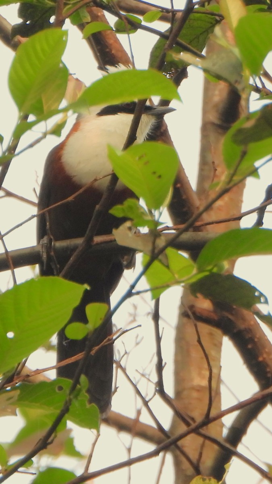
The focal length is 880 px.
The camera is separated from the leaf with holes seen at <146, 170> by 0.719 m.
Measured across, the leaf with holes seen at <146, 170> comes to 0.046 m.
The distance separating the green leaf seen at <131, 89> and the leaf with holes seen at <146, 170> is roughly 0.067 m.
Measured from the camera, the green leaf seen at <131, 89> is 0.720 m away.
